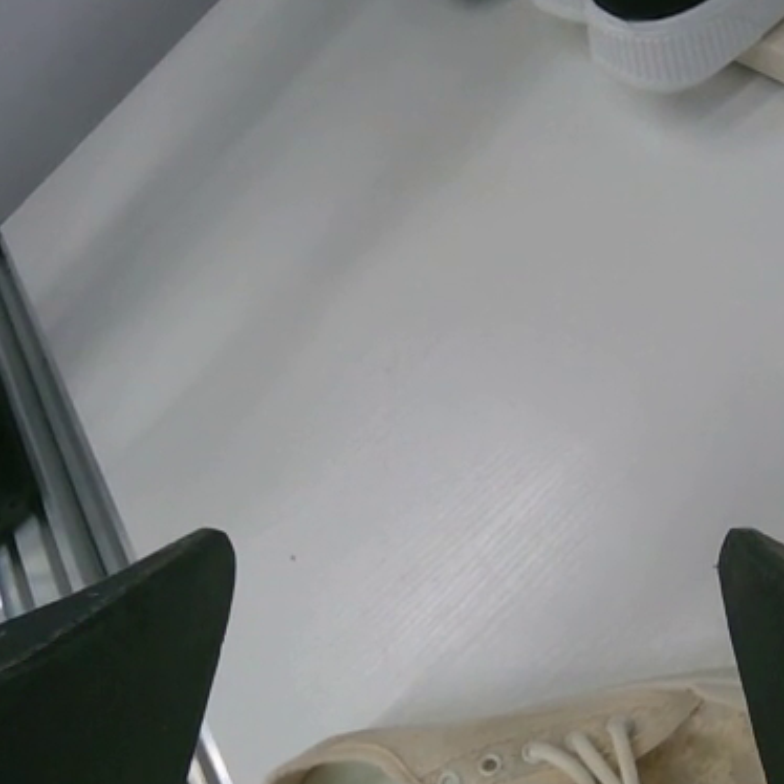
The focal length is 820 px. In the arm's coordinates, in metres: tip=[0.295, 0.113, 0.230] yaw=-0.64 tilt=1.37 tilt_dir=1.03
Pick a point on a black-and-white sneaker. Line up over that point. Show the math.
Black-and-white sneaker: pixel (684, 3)
Spot straight below the gripper: (673, 699)
Offset right in the image ~ 0.042 m
Offset up in the image ~ 0.305 m
Image right, in the arm's axes = (cos(yaw), sin(yaw)) = (cos(-0.64), sin(-0.64)) = (0.802, -0.597)
Image up, in the arm's axes = (-sin(yaw), cos(yaw)) = (0.597, 0.802)
Move = offset right * image right + offset up * image up = 0.042 * (0.802, -0.597) + 0.305 * (0.597, 0.802) = (0.216, 0.220) m
Target = tip + move = (0.295, 0.113) + (0.216, 0.220) = (0.511, 0.333) m
Length of the move = sqrt(0.216**2 + 0.220**2) = 0.308 m
Lined up before the move (within 0.02 m)? 0.308 >= 0.02, so no
